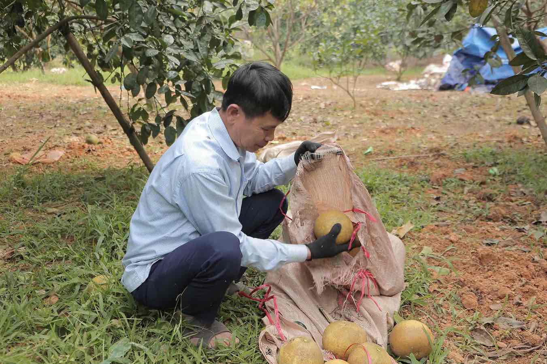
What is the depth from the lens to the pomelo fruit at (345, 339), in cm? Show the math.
Edges: (322, 340), (368, 340)
Actual span parallel to the image plane ≈ 19.7 cm
Span in pixels = 368 - 322 = 46 px
Focal length ≈ 480 px
Distance = focal length × actual span / span in pixels = 480 × 19.7 / 46 = 205.6 cm
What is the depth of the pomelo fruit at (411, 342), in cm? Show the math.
Edges: (388, 339), (434, 339)
Actual span parallel to the image plane ≈ 20.5 cm
Span in pixels = 434 - 388 = 46 px
Distance = focal length × actual span / span in pixels = 480 × 20.5 / 46 = 213.9 cm
